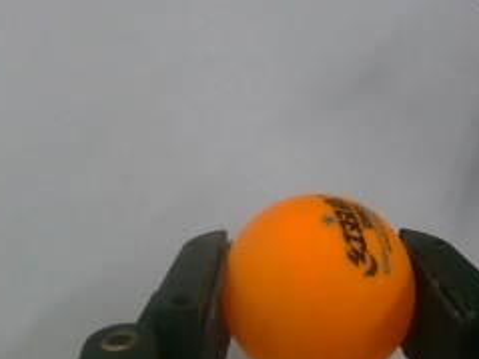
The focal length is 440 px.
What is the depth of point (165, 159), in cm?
17.7
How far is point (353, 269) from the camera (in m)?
0.065
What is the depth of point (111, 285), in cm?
14.4
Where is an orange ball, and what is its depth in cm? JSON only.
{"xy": [319, 285], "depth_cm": 6.5}
